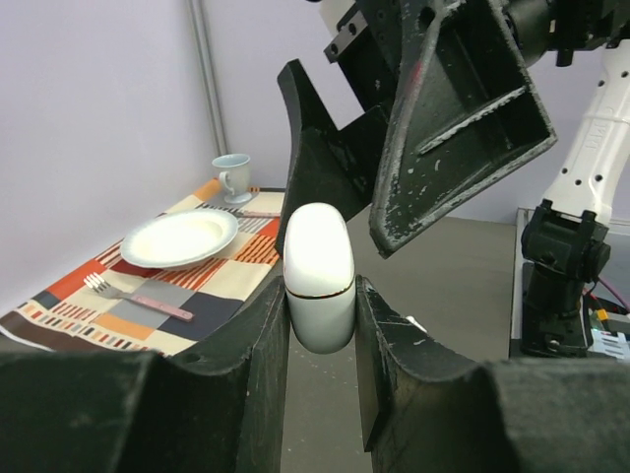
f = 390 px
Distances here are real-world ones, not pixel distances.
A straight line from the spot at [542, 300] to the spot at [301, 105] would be 43.5 centimeters long.
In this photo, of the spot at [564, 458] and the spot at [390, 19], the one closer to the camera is the spot at [564, 458].
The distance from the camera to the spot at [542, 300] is 49.6 centimeters.
